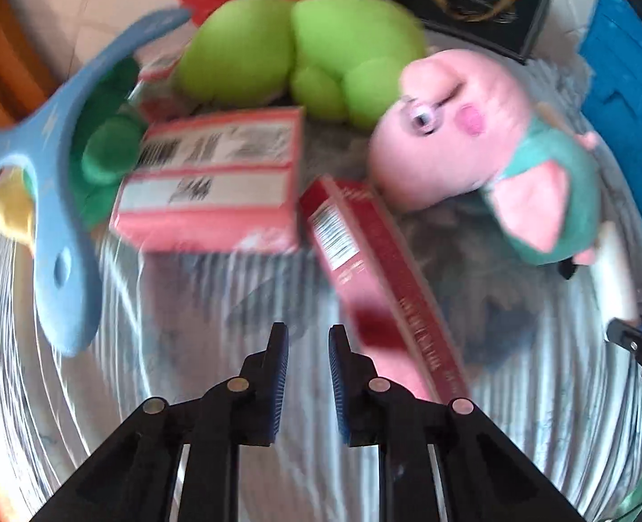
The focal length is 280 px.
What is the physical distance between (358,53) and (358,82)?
0.02m

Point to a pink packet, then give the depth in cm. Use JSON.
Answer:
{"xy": [212, 182], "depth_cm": 14.0}

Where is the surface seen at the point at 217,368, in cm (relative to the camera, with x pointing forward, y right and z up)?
(15.1, -6.2, -6.6)

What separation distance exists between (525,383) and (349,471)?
5.31 inches

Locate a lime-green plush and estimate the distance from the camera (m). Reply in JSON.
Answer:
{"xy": [297, 48], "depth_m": 0.163}

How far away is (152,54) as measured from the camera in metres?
0.30

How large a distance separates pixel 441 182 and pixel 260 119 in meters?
0.12

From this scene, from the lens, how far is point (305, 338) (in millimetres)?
158

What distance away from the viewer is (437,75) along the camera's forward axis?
0.12 meters

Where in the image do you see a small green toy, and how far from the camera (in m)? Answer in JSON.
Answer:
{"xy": [104, 156], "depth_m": 0.124}

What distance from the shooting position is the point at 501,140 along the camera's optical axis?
121 mm

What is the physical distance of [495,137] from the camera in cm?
12.3

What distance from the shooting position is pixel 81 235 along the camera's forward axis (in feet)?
0.29

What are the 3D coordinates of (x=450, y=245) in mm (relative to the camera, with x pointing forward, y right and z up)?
(180, 92, 11)

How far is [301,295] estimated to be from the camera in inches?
6.60

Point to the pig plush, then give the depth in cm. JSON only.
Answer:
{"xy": [463, 137], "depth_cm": 13.0}

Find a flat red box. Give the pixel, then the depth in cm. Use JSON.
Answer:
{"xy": [378, 263], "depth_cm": 12.9}

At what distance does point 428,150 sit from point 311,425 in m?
0.17

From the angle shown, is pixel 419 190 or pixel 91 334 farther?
pixel 419 190

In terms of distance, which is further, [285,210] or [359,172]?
[359,172]

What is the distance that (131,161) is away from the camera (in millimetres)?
138

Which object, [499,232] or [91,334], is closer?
[91,334]
